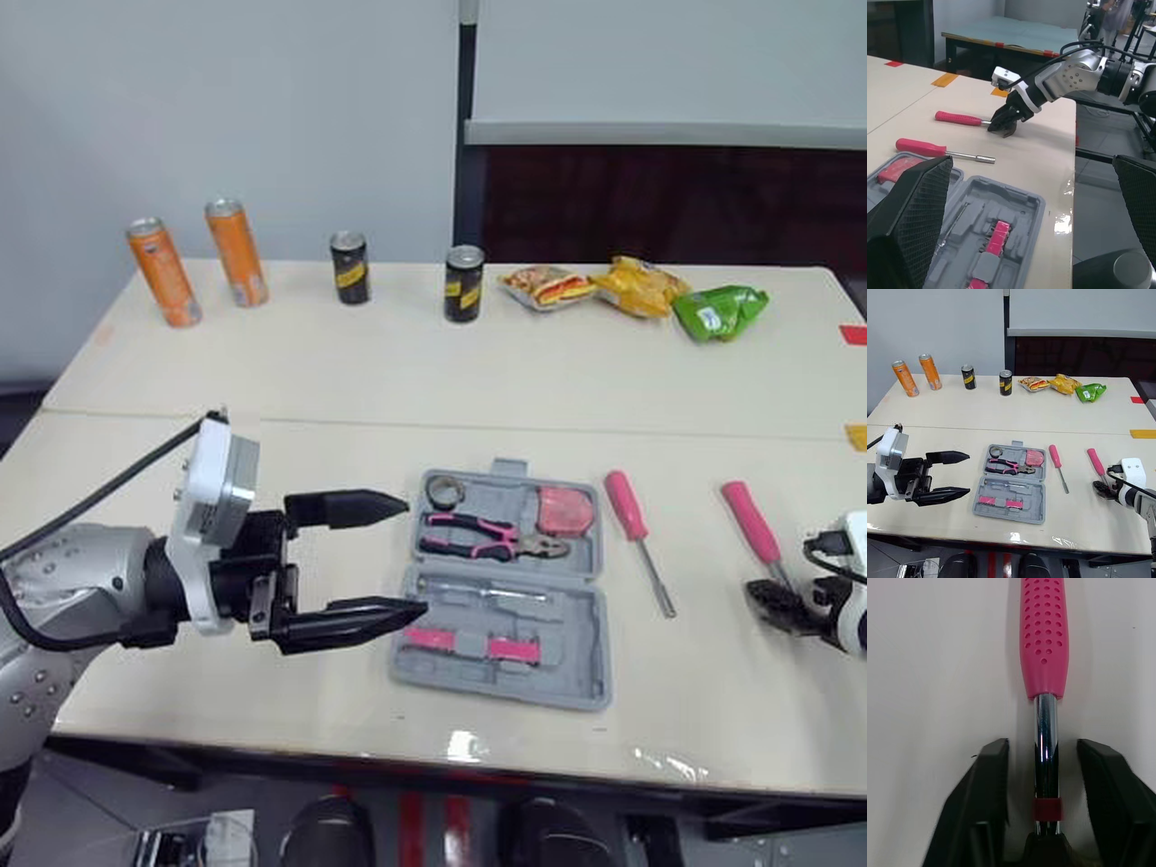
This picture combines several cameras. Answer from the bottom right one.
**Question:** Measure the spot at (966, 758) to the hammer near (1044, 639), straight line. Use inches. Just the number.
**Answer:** 2.3

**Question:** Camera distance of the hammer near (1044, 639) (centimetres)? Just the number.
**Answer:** 9.8

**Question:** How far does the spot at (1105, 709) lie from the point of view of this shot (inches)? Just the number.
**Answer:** 3.9

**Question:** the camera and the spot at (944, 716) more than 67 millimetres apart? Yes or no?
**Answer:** Yes

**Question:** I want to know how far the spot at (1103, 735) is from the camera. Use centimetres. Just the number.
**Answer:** 9.7

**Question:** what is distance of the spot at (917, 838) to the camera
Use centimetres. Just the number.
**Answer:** 9.2

